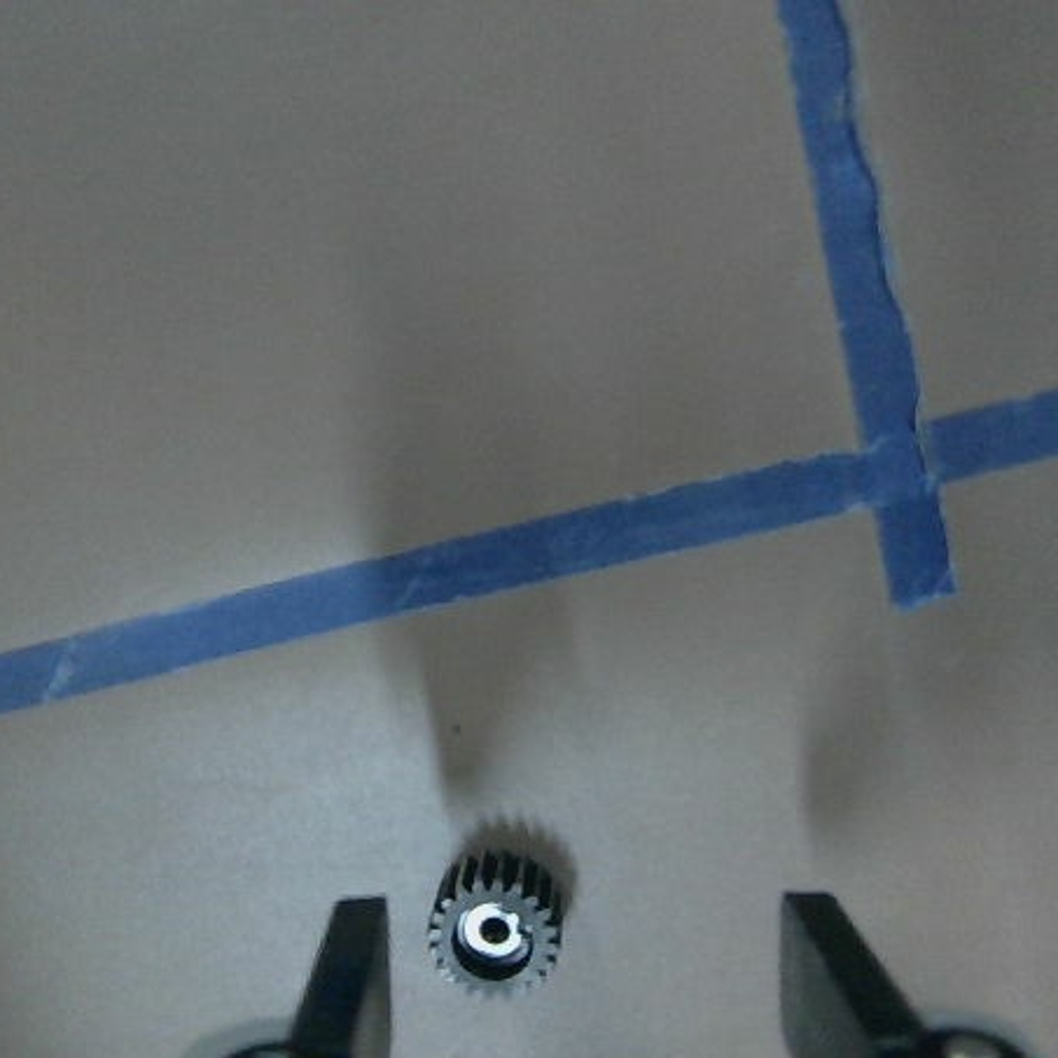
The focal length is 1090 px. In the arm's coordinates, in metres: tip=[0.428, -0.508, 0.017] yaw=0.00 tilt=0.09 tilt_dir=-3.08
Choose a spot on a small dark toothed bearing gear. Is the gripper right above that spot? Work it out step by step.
Small dark toothed bearing gear: at (500, 909)
Going straight down, the gripper lands at: (584, 888)
Error right in the picture: about -0.013 m
Error up in the picture: about -0.001 m
Picture right, in the arm's axes = (cos(yaw), sin(yaw)) = (cos(0.00), sin(0.00)) = (1.000, 0.000)
Picture up, in the arm's axes = (-sin(yaw), cos(yaw)) = (0.000, 1.000)
Move = error right * picture right + error up * picture up = -0.013 * (1.000, 0.000) + (-0.001) * (0.000, 1.000) = (-0.013, -0.001) m
New position = tip + move = (0.428, -0.508) + (-0.013, -0.001) = (0.415, -0.509) m
Distance to move = sqrt((-0.013)^2 + (-0.001)^2) = 0.013 m
Lined up (within 0.02 m)? 0.013 < 0.02, so yes
